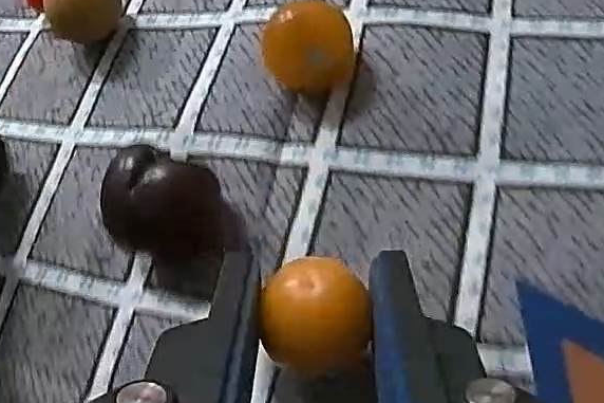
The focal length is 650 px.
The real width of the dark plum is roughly 3 centimeters.
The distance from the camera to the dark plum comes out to 14 centimeters.
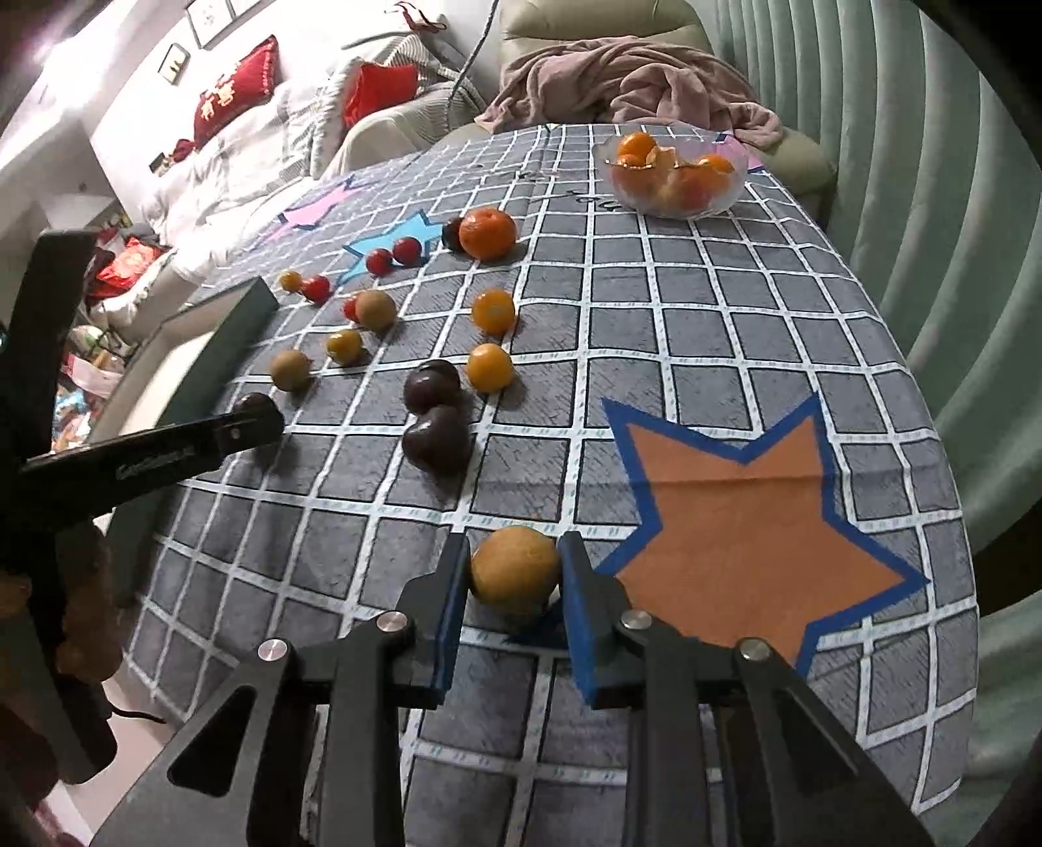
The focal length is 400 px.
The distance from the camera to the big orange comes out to 24 centimeters.
